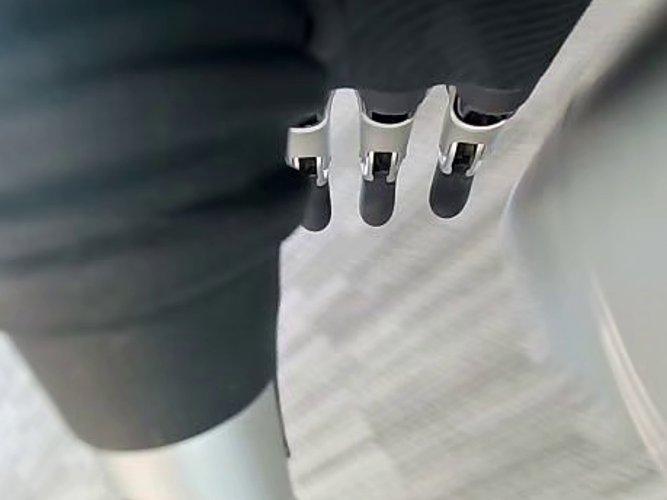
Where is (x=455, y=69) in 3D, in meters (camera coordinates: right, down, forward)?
(0.026, -0.039, 0.093)

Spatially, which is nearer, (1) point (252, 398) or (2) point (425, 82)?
(1) point (252, 398)

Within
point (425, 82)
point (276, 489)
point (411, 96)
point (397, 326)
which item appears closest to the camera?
point (276, 489)

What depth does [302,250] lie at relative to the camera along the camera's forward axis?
815 millimetres

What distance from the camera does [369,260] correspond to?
72.9 centimetres

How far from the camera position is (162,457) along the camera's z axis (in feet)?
0.20

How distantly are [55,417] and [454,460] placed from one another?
1.35 metres

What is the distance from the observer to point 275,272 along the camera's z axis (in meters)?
0.07

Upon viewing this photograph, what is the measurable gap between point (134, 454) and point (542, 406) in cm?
62.6

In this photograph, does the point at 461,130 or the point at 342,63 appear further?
the point at 461,130

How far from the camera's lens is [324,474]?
2.623 ft

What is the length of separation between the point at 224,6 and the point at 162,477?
0.199ft

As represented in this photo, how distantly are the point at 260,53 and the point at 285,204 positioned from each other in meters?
0.02

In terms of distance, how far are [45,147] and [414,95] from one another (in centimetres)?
10.5

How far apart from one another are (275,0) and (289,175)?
22mm

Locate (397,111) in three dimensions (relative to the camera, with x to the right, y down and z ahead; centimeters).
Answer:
(2.1, -4.4, 13.8)

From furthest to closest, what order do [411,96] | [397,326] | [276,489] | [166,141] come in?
[397,326] > [411,96] > [276,489] > [166,141]

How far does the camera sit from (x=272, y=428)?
70 millimetres

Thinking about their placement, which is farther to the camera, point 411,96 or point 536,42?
point 411,96

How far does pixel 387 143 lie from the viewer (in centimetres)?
15.8

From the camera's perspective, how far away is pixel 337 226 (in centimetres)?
76.4

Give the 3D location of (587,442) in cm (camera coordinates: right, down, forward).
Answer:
(32.5, 24.6, 54.2)

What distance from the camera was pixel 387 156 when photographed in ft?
0.55
